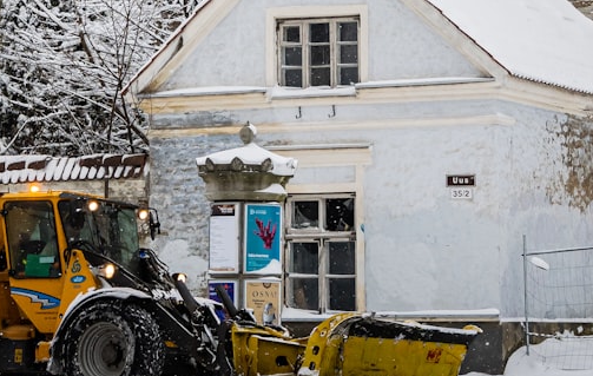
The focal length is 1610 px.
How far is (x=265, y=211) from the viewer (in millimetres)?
18141

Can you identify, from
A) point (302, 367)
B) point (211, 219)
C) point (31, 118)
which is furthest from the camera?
point (31, 118)

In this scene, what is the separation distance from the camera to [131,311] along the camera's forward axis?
578 inches

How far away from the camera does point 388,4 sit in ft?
68.4

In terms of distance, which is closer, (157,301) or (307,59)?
(157,301)

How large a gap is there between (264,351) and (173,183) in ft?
21.4

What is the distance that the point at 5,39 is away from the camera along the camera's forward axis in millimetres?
25644

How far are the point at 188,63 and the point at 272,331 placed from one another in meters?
6.88

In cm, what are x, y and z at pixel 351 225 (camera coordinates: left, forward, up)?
(-71, 2056, -48)

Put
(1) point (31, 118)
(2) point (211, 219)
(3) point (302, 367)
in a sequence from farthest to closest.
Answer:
(1) point (31, 118) > (2) point (211, 219) > (3) point (302, 367)

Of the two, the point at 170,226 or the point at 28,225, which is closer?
the point at 28,225

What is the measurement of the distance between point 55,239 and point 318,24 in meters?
6.78

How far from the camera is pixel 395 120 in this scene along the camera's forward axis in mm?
20423

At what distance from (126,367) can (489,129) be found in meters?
7.20

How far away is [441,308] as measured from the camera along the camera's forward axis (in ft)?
65.8

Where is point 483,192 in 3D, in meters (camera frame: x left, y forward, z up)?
(-2.32, 20.04, -0.06)

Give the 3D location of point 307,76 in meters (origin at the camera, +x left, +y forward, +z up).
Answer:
(-0.14, 20.94, 1.45)

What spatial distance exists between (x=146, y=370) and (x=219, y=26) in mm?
7701

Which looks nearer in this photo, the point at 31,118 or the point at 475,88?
the point at 475,88

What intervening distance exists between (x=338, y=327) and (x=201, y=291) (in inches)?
288

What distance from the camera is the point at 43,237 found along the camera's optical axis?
51.3ft

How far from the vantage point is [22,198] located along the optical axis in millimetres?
15677

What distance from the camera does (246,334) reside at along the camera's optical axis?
14.8 metres
